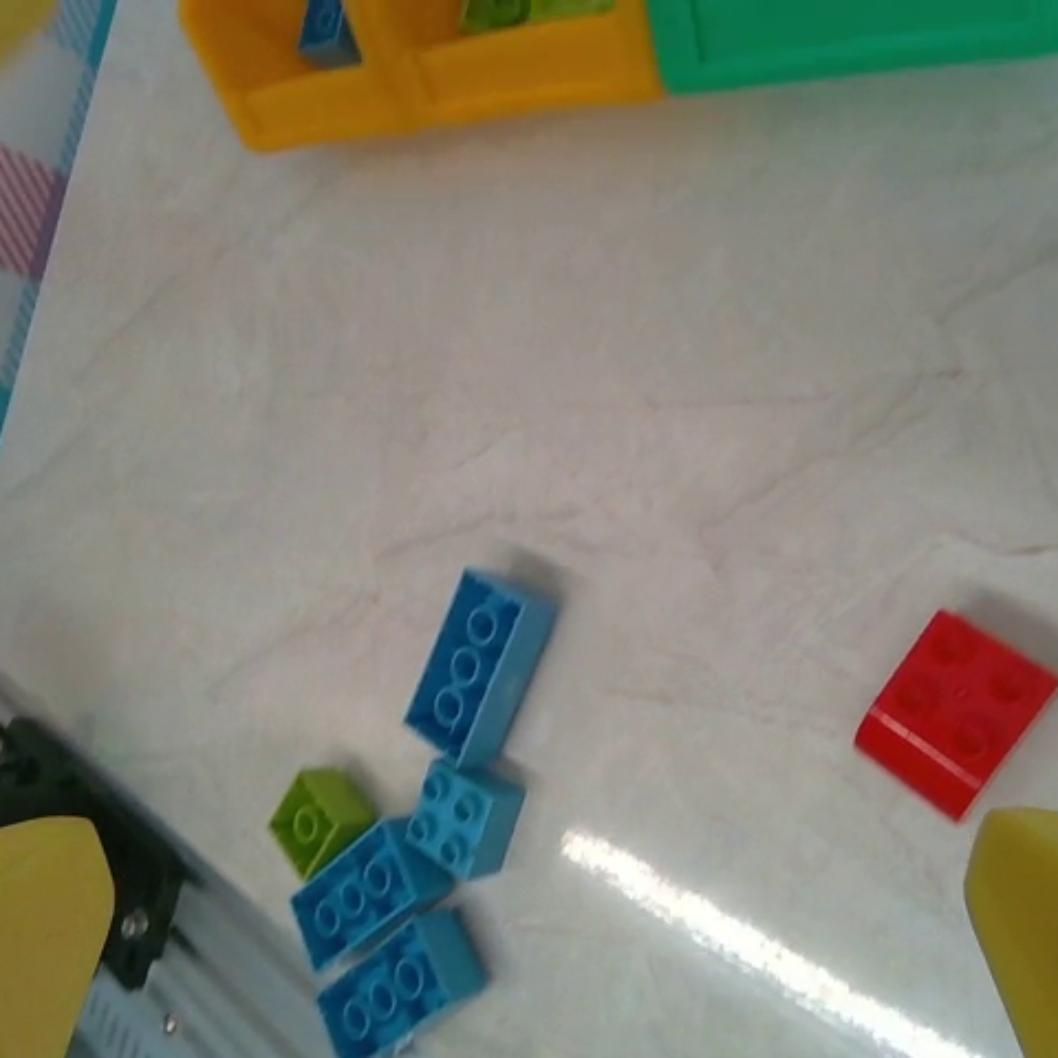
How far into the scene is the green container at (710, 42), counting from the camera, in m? About 0.263 m.
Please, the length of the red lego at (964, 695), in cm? Around 4.4 cm long.
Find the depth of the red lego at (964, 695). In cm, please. Estimated at 21.5 cm.
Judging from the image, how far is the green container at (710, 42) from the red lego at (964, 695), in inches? Around 8.0 in.
